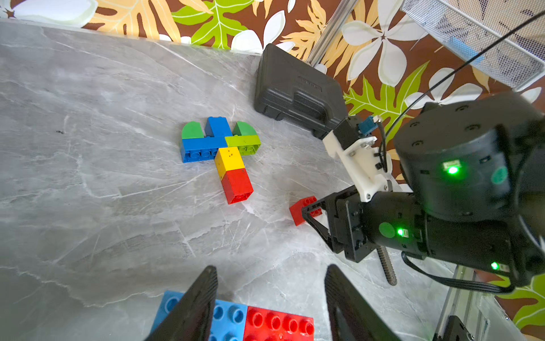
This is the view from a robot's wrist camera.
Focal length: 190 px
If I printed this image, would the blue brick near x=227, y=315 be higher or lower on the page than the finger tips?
The blue brick near x=227, y=315 is lower in the image.

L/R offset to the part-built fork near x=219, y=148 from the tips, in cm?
Roughly 7.9 cm left for the part-built fork near x=219, y=148.

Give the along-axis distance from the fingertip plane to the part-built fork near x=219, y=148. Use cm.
I'd say 21.4 cm.

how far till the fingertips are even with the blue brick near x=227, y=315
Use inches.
It's 0.7 in.

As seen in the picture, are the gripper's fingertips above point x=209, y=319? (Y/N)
Y.

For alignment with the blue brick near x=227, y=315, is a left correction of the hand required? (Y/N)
Y.

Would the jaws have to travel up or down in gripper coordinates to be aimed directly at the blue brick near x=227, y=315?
In gripper coordinates, pointing straight at the blue brick near x=227, y=315 requires the gripper to move down.

